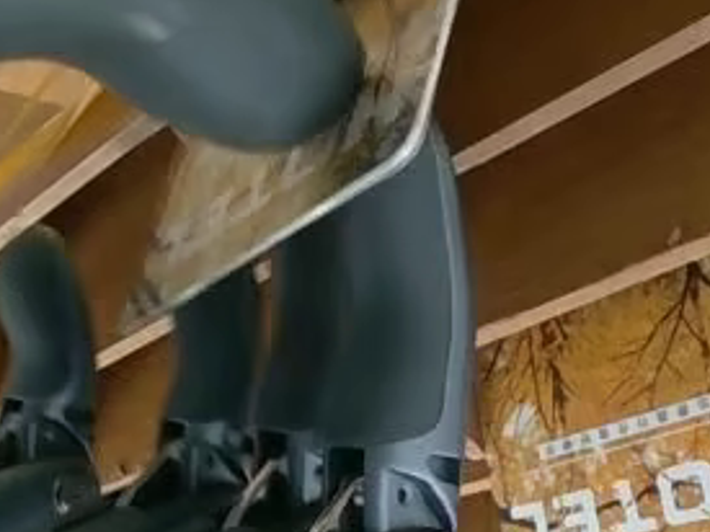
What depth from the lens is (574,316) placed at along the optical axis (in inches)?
6.68

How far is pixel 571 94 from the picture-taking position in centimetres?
13.1

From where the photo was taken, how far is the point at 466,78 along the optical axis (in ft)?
0.48

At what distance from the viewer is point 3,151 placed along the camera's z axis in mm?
205

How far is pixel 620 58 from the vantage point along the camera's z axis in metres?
0.13

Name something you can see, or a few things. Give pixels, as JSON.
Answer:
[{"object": "card", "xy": [313, 176]}]
